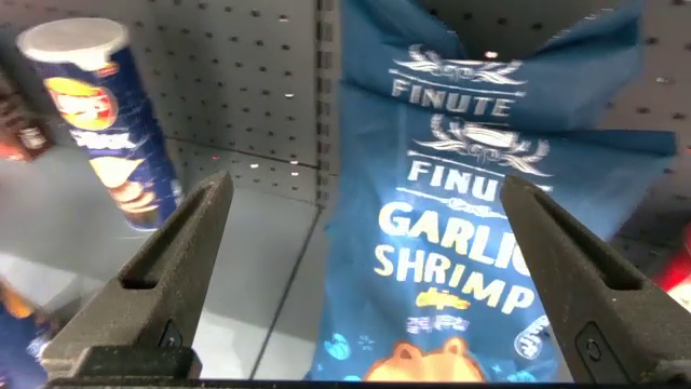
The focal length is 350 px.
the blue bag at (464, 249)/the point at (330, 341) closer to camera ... the blue bag at (464, 249)
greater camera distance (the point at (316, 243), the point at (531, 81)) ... the point at (316, 243)
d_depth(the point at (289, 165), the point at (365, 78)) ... 17.2 cm
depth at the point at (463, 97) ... 23.0 cm
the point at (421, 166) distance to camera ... 21.4 cm
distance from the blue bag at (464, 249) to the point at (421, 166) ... 5.8 cm
